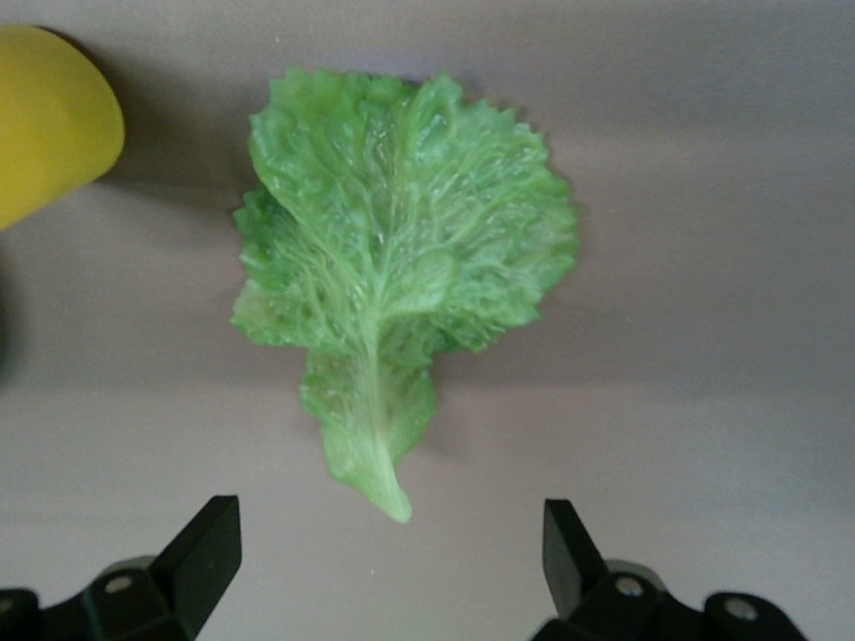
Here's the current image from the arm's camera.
Q1. For the fingers to point straight at the yellow squeeze bottle, how much horizontal and vertical travel is needed in centimeters?
A1. 9.3 left, 12.0 up

Q2. what depth is the yellow squeeze bottle at
Give it in centimeters. Leave out the unit.
A2. 14.4

Q3. Euclidean distance, fingertips → the green lettuce leaf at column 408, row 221 in centimeters? Leave out the unit.
A3. 9.4

